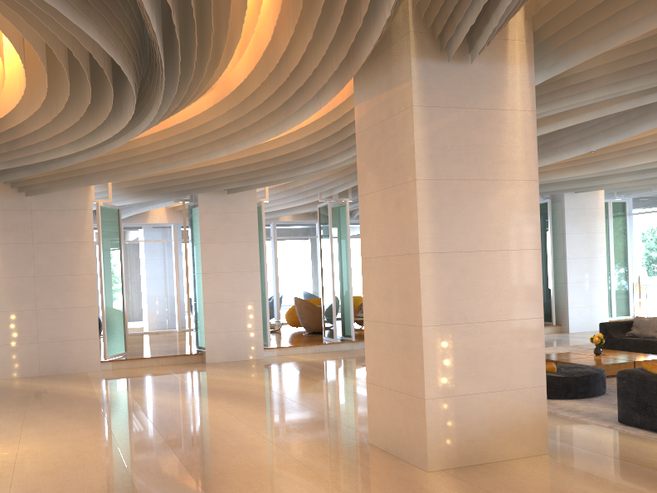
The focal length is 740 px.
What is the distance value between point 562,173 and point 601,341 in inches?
178

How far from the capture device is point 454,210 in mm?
6413

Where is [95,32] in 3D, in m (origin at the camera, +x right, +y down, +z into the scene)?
(-1.69, -1.55, 5.45)

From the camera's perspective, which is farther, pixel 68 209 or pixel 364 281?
pixel 68 209

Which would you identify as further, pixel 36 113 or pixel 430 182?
pixel 36 113

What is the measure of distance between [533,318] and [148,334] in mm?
16664

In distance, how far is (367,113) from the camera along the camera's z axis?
7209 millimetres

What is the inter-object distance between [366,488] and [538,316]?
2244mm

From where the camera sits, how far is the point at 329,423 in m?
8.44

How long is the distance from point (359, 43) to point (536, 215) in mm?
2195

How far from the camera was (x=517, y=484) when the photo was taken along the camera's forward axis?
574cm

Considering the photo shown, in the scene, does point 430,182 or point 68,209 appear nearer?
point 430,182

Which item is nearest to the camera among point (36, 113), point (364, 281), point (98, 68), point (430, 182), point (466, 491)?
point (466, 491)

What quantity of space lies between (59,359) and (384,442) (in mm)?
9447

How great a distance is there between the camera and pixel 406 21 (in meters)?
6.40

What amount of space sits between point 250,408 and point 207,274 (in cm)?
602

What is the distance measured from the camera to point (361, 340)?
16.7m

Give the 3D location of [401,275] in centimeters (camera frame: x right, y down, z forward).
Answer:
(65, 27, 660)

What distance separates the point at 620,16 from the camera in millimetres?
5957

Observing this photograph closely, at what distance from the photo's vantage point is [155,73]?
7.23 m

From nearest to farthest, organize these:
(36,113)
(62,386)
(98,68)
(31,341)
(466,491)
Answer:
1. (466,491)
2. (98,68)
3. (36,113)
4. (62,386)
5. (31,341)

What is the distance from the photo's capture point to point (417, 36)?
637 centimetres

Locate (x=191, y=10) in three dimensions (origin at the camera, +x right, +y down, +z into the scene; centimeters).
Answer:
(-126, -215, 687)
